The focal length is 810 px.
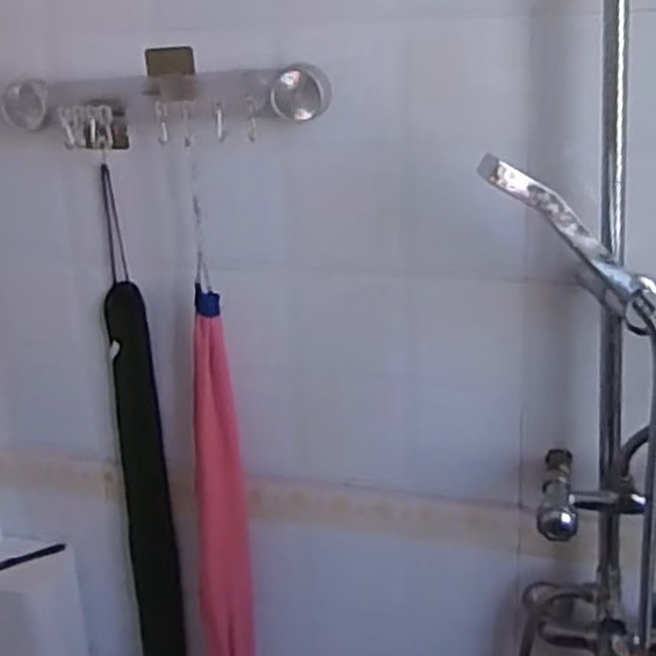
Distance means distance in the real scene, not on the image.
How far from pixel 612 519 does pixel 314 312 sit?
0.423m

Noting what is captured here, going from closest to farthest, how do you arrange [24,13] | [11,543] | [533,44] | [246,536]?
[533,44] < [24,13] < [246,536] < [11,543]

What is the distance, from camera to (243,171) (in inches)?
36.80

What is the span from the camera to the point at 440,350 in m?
1.009

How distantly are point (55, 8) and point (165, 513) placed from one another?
697 millimetres

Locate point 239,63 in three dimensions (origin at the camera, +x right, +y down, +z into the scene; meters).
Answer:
(-0.105, -0.313, 0.933)

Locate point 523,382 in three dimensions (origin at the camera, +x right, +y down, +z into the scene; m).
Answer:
(0.233, 0.064, 0.981)

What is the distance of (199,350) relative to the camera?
3.337 ft

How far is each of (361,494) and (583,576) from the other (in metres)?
0.289

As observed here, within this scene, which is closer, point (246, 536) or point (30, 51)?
point (30, 51)

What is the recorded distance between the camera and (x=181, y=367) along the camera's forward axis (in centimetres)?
109.3

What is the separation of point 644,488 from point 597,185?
32.2 cm

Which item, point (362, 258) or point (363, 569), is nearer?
point (362, 258)

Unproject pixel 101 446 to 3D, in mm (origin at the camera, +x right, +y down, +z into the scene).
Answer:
(-339, 174, 1241)

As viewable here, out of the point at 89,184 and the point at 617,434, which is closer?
the point at 617,434

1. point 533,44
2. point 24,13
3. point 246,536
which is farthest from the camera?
point 246,536

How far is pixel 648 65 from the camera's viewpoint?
0.859 metres

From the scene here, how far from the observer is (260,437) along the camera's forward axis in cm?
109.2

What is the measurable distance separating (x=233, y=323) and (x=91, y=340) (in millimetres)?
261

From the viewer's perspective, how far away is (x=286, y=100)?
887 millimetres

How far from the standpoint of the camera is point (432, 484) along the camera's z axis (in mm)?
1072

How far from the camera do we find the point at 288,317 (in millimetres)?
1024

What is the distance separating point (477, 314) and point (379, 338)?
129mm
